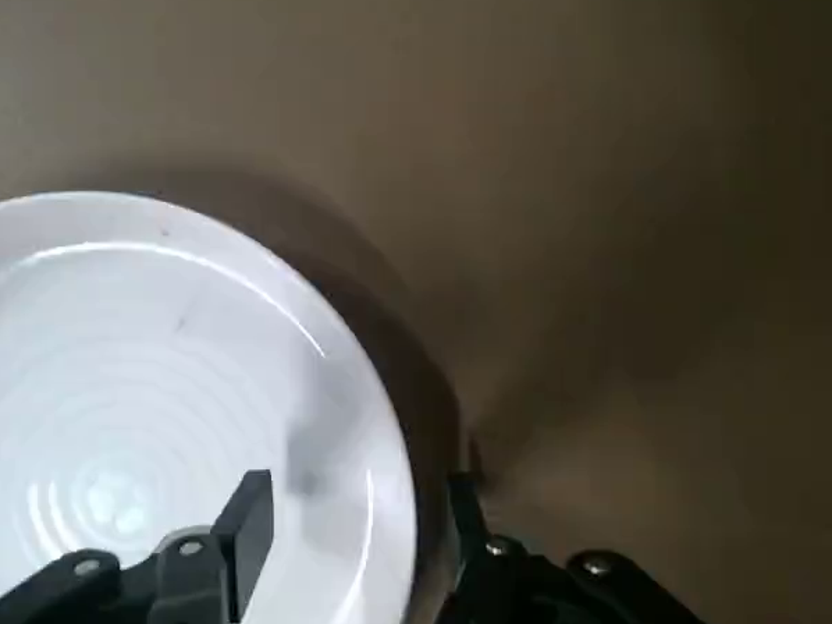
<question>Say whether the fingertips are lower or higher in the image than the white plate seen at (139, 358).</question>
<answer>Lower</answer>
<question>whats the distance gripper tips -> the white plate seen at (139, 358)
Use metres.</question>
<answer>Approximately 0.077 meters</answer>
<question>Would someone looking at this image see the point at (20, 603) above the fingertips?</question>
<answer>No</answer>
